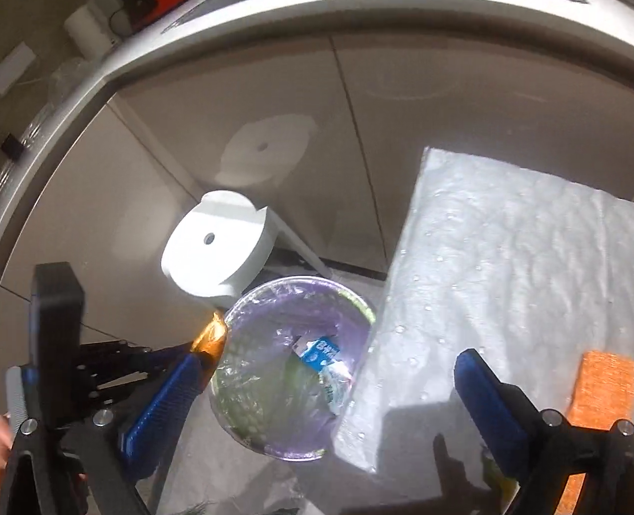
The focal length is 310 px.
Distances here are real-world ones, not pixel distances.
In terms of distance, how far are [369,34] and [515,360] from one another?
0.356 m

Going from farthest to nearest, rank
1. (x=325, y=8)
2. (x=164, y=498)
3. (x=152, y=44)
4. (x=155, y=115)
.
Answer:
(x=164, y=498) → (x=155, y=115) → (x=152, y=44) → (x=325, y=8)

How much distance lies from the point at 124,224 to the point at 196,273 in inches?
8.90

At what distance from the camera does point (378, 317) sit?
0.242 meters

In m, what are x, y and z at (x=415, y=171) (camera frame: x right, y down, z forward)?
(0.160, -0.141, 0.471)

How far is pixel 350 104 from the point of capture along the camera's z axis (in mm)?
394

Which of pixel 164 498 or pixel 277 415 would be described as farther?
pixel 164 498

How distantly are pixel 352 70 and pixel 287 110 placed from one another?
0.144m

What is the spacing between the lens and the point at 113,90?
0.502 m

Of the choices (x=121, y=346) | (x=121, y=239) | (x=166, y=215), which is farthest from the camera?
(x=166, y=215)

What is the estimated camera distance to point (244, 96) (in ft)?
1.461

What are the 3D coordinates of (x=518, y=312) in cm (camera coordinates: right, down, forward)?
(16.1, 4.3, 20.5)

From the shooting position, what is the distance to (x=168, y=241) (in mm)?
791

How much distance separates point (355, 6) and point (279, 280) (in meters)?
0.389

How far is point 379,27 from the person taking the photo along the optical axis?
266mm

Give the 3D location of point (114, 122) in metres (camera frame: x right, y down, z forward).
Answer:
(-0.462, -0.310, 0.539)

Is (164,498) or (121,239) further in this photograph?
(164,498)

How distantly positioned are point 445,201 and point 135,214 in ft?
2.313

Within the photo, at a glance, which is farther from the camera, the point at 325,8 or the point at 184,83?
the point at 184,83

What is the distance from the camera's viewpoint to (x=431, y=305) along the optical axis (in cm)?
23.2

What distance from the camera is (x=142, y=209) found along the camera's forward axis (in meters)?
0.688

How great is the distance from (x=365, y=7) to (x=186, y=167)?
659 millimetres

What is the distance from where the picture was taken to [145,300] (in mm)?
754
